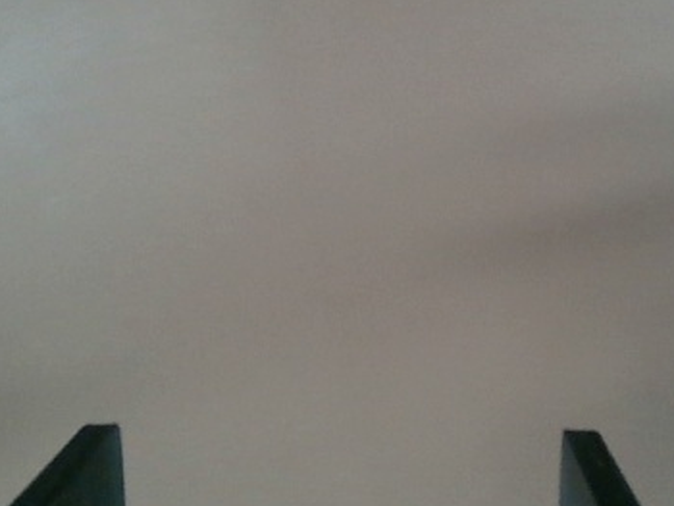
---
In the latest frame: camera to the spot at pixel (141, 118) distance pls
about 56.0 centimeters
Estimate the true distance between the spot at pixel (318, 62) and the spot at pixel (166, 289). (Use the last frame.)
about 21.0 centimeters
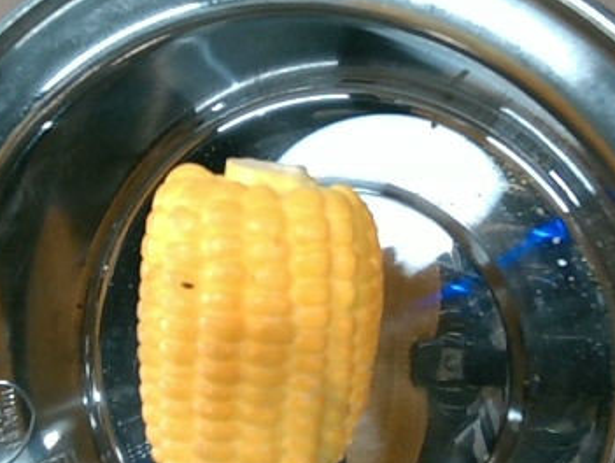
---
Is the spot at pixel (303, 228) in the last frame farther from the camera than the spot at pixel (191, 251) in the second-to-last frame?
no
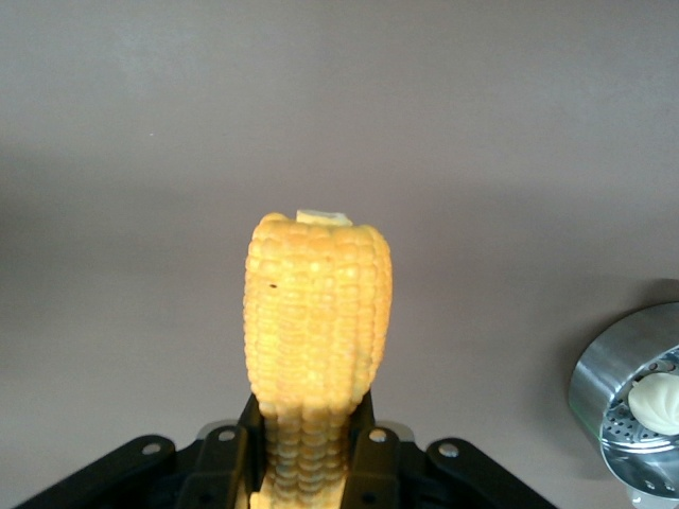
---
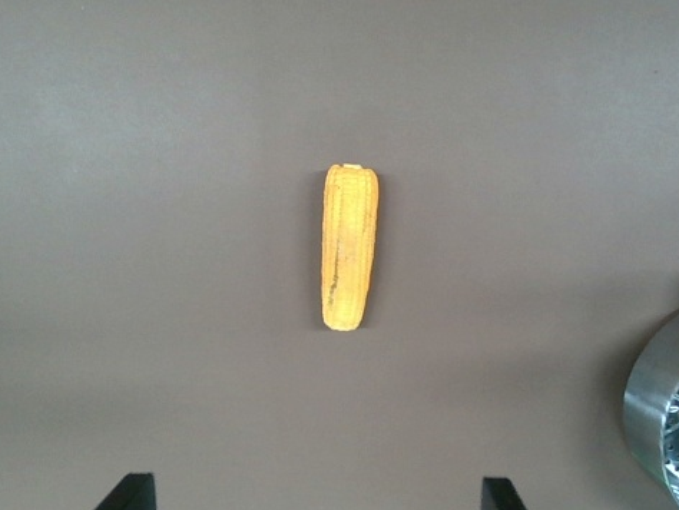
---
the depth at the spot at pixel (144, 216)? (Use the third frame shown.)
about 48.6 centimeters
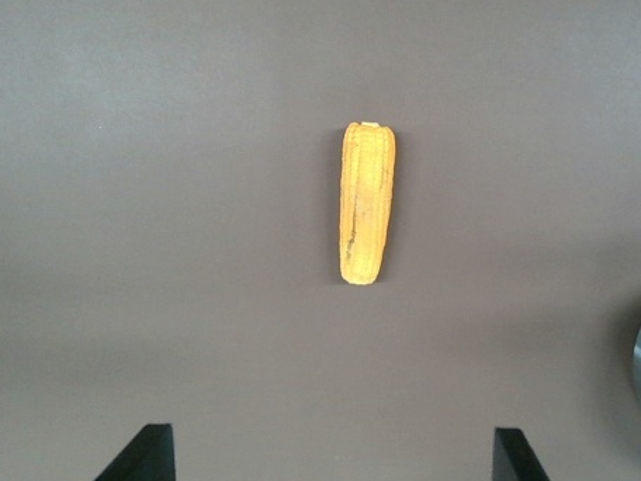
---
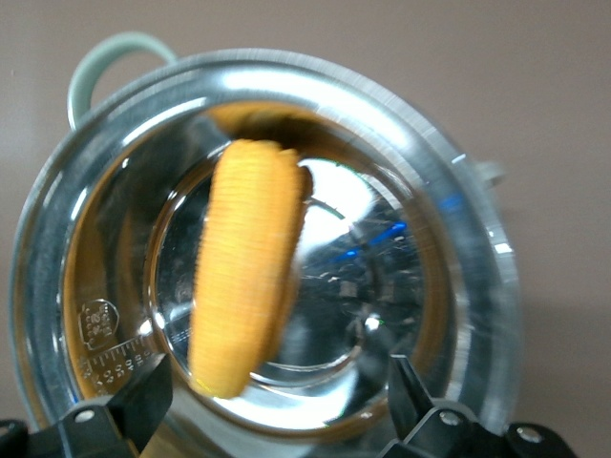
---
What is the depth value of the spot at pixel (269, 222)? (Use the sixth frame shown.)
about 18.3 centimeters
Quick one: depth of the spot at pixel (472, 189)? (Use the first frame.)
about 56.8 centimeters
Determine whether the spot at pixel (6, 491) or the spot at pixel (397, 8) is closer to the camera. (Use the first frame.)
the spot at pixel (397, 8)
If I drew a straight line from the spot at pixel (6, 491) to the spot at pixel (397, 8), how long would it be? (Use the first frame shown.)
about 49.1 centimeters
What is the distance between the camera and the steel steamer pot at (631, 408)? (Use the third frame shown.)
about 54.0 centimeters
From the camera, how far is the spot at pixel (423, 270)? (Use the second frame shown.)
about 23.6 centimeters
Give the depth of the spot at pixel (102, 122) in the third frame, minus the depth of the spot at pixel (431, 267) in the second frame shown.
21.7 centimeters
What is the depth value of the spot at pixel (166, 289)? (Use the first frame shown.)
about 59.3 centimeters
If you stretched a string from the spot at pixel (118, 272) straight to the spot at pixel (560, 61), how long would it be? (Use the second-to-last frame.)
about 49.3 centimeters
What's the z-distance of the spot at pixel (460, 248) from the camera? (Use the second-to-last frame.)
about 54.9 centimeters
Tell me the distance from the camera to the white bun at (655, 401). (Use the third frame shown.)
about 51.2 centimeters
